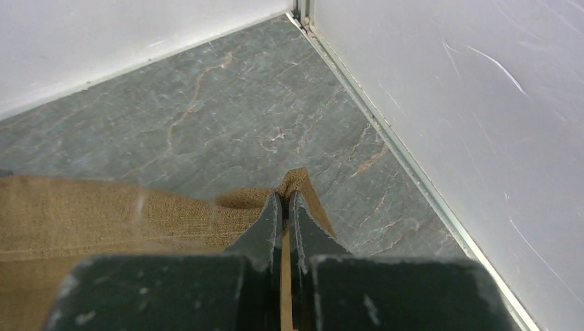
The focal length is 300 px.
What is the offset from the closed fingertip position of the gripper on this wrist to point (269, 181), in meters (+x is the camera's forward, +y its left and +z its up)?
(0.253, 0.027, -0.004)

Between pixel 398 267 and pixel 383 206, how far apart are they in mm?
370

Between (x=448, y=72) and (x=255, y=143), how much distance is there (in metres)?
0.255

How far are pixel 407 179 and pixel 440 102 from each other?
10.7cm

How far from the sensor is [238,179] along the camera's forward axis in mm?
404

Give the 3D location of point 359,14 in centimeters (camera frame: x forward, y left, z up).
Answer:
(42.1, -9.8, 21.6)

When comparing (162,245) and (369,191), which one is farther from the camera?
(369,191)

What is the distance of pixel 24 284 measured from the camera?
319 millimetres

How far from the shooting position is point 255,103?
0.456m

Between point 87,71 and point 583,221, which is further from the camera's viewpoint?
point 87,71

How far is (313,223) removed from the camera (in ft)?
0.335

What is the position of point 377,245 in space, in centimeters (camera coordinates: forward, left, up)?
(36.4, -10.6, -9.7)

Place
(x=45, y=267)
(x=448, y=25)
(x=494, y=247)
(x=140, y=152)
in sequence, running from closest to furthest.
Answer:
1. (x=448, y=25)
2. (x=45, y=267)
3. (x=494, y=247)
4. (x=140, y=152)

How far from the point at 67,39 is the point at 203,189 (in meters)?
0.304

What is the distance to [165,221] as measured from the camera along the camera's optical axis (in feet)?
1.079

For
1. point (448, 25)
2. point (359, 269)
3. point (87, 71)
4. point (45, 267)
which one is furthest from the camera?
point (87, 71)

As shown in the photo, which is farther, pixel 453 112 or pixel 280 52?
pixel 280 52

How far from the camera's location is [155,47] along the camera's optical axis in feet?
1.639

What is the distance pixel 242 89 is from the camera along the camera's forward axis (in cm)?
46.9

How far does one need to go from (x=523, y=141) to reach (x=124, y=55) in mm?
557

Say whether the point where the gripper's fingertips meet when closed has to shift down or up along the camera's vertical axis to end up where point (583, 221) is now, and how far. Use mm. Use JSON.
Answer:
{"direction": "down", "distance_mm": 31}

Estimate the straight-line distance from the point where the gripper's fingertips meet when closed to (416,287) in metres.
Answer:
0.118

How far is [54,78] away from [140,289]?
583mm

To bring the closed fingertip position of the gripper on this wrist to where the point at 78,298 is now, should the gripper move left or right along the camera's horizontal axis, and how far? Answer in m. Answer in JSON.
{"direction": "left", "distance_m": 0.021}

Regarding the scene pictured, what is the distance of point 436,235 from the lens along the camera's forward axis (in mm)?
367

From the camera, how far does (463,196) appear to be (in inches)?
14.74

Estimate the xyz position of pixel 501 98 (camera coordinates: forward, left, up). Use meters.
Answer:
(0.276, -0.197, 0.064)
